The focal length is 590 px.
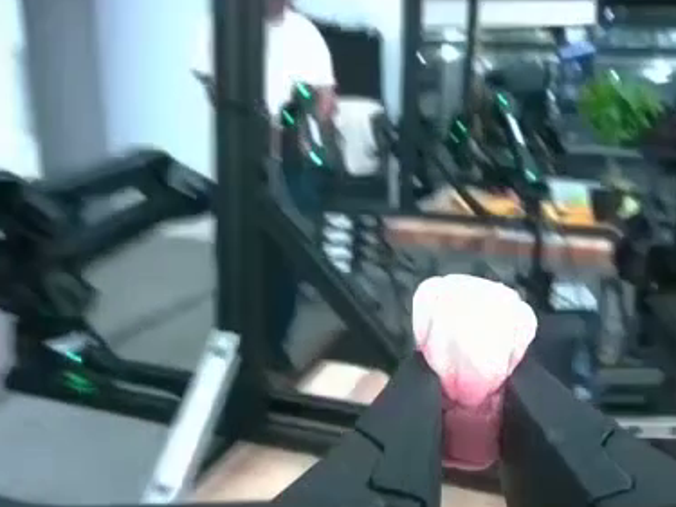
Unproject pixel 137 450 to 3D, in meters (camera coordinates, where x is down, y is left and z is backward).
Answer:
(0.188, 0.188, -0.584)

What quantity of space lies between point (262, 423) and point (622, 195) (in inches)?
59.84

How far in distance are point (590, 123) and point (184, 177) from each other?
1251 mm

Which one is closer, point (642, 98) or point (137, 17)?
point (642, 98)

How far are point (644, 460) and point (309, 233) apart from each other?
0.436 m

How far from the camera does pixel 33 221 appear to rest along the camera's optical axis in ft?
1.924

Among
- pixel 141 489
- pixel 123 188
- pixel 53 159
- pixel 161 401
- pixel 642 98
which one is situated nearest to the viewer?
pixel 141 489

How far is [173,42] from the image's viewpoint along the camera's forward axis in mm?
4139

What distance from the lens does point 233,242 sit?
1.662 feet

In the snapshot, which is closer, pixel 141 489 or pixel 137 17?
pixel 141 489

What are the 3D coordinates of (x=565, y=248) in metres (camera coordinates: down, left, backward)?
(-0.014, -0.549, -1.355)

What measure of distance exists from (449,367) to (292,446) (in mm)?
471

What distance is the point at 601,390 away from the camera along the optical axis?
0.265m

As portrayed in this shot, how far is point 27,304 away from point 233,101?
0.305m

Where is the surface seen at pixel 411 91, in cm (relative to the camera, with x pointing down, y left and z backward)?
(-96.4, -45.1, -349.5)

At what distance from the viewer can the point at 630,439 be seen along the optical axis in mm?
67

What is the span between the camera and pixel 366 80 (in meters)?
3.751

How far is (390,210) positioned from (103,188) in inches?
43.33

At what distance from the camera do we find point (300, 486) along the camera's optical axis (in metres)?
0.062

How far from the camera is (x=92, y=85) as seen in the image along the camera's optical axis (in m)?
4.371

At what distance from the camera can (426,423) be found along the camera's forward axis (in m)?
0.074

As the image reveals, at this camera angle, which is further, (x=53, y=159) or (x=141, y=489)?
(x=53, y=159)

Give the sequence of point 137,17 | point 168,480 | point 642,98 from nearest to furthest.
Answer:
point 168,480, point 642,98, point 137,17
